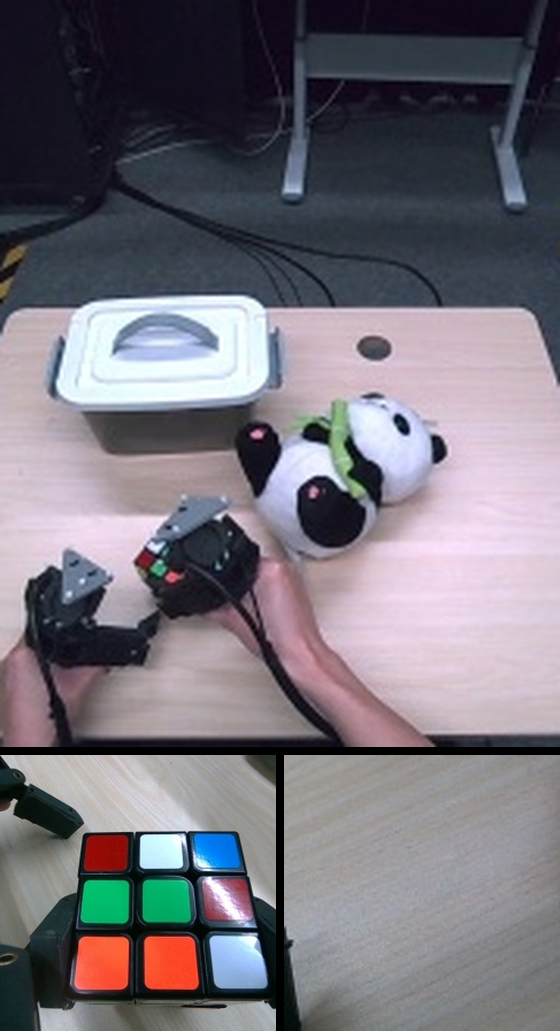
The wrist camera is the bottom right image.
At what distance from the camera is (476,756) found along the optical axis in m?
0.132

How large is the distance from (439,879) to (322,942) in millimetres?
30

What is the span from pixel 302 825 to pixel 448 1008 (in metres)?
0.061

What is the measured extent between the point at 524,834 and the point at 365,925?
0.147 ft

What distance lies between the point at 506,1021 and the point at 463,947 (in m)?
0.019

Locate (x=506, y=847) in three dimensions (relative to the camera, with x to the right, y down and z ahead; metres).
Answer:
(0.021, -0.011, 0.116)

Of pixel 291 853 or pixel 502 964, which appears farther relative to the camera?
pixel 291 853

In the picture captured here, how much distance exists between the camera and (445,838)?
11.9cm

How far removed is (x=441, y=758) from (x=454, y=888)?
4.2 cm

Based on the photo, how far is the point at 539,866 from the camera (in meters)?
0.112

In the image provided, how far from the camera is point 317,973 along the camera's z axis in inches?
4.17

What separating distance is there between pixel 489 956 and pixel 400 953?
0.020 metres

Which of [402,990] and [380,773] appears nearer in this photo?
[402,990]

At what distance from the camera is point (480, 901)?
0.110 m

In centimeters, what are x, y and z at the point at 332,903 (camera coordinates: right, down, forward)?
(-2.0, 0.3, 11.4)

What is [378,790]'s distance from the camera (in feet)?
0.424

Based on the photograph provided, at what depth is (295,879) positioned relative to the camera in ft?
0.389

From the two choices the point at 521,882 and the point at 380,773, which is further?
the point at 380,773

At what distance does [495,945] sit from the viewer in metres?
0.104

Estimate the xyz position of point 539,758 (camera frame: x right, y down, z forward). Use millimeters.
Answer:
(33, -37, 129)

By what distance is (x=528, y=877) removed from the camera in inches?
4.38
